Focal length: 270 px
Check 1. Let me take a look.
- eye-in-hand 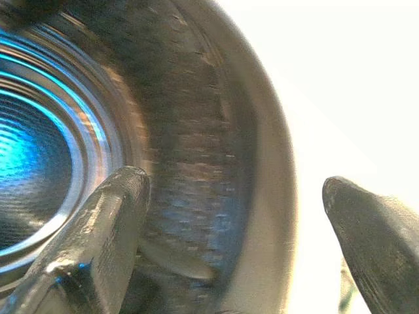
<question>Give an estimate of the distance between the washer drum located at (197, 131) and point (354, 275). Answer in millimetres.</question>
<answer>about 434 mm</answer>
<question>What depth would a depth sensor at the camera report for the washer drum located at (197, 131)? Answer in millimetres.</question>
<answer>about 498 mm</answer>
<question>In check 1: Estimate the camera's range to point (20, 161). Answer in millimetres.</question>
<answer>about 564 mm</answer>
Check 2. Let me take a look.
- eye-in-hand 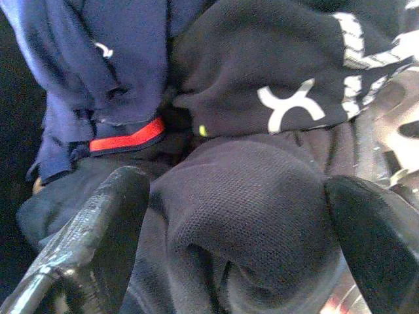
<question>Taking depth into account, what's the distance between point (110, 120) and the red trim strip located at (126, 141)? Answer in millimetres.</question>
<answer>about 23 mm</answer>
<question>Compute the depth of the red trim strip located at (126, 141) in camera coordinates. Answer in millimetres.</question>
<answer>about 218 mm</answer>
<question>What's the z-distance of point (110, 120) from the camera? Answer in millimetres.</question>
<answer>about 200 mm</answer>
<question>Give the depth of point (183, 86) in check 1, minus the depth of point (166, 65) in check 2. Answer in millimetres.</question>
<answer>338 mm</answer>
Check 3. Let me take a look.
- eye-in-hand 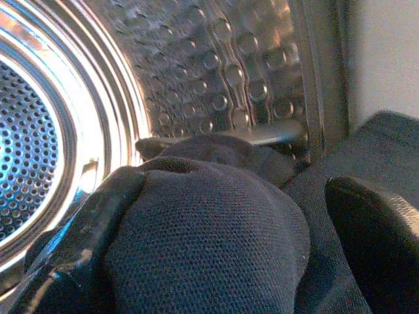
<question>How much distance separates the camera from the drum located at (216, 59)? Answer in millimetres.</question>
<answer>about 353 mm</answer>
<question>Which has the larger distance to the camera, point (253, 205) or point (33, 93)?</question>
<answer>point (33, 93)</answer>
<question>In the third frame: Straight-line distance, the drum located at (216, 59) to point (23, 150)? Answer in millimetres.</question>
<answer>about 350 mm</answer>
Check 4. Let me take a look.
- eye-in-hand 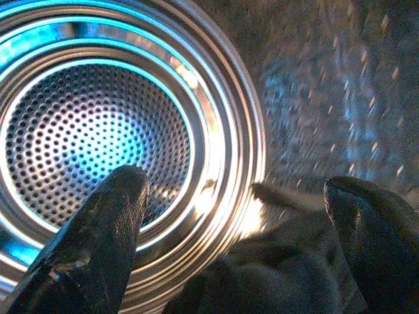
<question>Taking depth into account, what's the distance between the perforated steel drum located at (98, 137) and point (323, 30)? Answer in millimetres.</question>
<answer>about 380 mm</answer>
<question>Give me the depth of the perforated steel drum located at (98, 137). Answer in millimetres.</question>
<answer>about 446 mm</answer>
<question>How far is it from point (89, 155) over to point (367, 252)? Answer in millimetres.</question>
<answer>about 441 mm</answer>
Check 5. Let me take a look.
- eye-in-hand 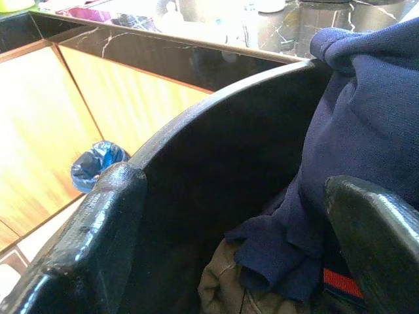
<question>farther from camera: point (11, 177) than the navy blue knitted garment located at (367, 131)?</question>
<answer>yes</answer>
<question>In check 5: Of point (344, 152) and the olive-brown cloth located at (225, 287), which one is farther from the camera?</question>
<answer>the olive-brown cloth located at (225, 287)</answer>
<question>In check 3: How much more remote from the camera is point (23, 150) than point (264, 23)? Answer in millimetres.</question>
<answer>about 168 mm</answer>
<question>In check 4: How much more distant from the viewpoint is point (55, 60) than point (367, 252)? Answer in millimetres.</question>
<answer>about 323 mm</answer>
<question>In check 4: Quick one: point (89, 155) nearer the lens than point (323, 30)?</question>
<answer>no</answer>
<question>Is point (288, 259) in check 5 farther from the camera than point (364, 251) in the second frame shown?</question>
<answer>yes</answer>
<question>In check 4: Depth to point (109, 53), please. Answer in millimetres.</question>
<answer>about 433 mm</answer>
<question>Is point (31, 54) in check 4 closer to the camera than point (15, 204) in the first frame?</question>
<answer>yes</answer>
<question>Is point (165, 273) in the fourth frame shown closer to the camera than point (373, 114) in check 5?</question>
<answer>no</answer>
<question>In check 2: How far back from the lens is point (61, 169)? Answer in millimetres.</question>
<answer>about 214 mm</answer>
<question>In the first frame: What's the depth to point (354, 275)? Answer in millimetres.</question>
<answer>about 78 mm</answer>
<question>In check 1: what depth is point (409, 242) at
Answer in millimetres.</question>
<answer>about 62 mm</answer>
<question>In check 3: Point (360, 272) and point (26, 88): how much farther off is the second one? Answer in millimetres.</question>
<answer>about 347 mm</answer>
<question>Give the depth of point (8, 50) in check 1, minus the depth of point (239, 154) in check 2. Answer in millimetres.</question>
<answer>421 mm</answer>
